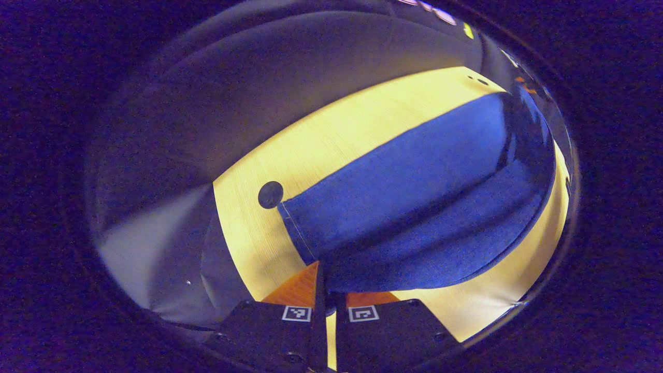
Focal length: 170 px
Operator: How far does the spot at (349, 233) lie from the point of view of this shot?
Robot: 21.7 cm
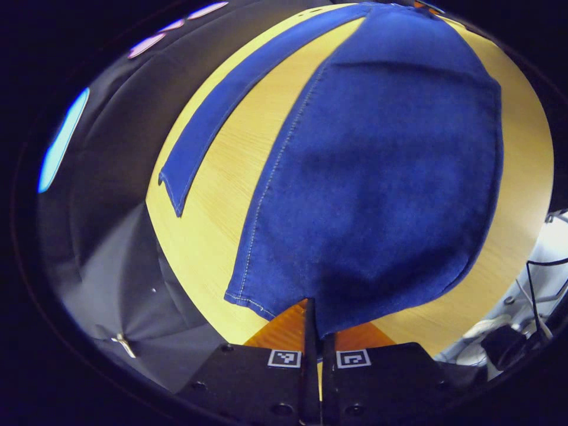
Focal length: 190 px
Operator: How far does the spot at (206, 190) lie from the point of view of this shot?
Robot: 24.1 cm
